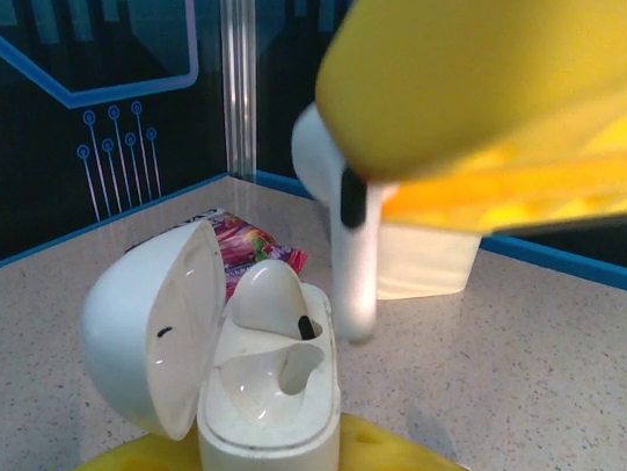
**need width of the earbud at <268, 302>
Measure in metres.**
Maybe 0.012 metres.

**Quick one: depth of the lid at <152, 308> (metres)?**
The lid at <152, 308> sits about 0.060 metres away.

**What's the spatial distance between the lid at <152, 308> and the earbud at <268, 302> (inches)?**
Close to 0.9 inches.

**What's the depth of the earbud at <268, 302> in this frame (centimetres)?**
It's 7.8 centimetres away.

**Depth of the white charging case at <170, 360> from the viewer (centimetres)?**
I'd estimate 6.4 centimetres.

